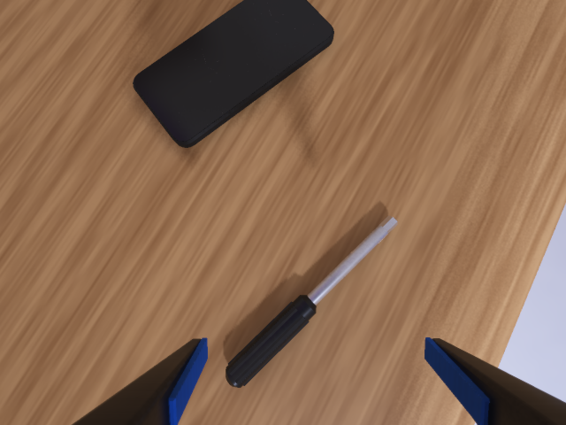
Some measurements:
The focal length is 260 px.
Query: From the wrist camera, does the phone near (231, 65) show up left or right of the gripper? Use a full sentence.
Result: The phone near (231, 65) is positioned to the gripper's left.
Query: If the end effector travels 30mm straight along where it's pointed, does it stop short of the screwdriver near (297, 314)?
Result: yes
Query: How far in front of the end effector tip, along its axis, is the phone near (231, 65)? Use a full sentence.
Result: Moving straight along its axis, the tool tip reaches the level of the phone near (231, 65) after 12.1cm.
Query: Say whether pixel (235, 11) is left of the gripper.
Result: yes
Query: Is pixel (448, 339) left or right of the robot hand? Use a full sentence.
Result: Measured against the claw, pixel (448, 339) lies right.
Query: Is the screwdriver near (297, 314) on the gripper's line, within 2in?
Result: yes
